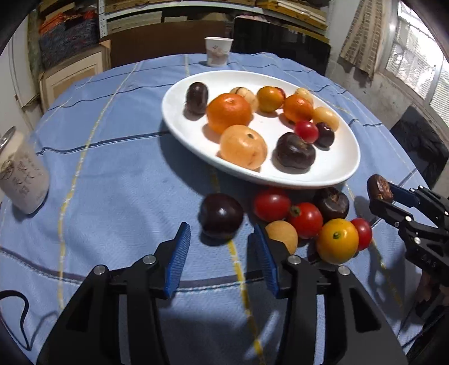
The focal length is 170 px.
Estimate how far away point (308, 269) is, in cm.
6.7
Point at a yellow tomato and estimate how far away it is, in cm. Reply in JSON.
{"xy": [338, 241], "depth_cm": 9.7}
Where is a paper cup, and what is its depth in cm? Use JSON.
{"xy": [218, 52], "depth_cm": 34.3}
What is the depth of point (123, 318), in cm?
7.8
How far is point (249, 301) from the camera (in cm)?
9.9
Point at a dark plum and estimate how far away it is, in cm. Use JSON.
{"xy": [221, 215], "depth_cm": 11.1}
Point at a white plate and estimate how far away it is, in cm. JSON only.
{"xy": [337, 180], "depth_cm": 12.1}
